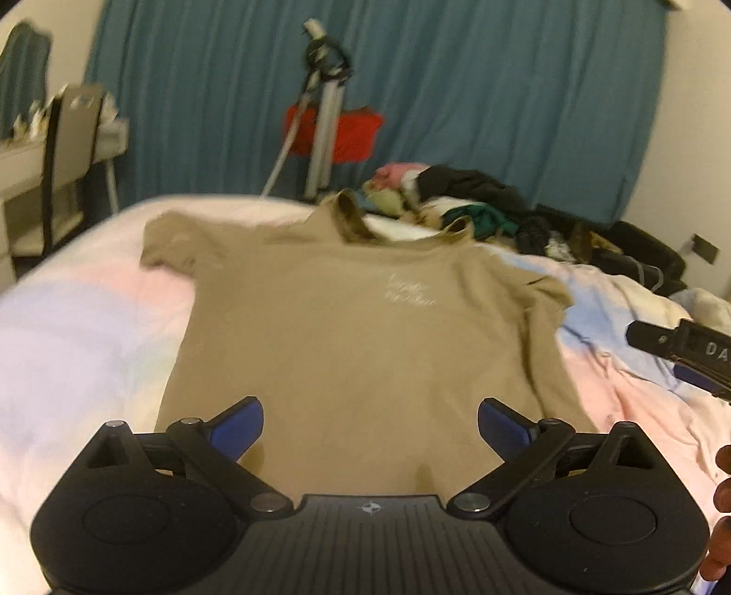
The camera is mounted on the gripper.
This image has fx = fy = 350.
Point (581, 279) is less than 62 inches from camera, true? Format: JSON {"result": true}
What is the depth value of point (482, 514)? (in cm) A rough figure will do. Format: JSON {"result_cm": 5}
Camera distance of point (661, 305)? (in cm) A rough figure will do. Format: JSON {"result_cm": 62}
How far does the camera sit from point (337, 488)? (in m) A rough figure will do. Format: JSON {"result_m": 0.21}
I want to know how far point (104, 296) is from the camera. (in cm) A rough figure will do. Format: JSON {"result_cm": 31}
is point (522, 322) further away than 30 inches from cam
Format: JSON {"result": false}
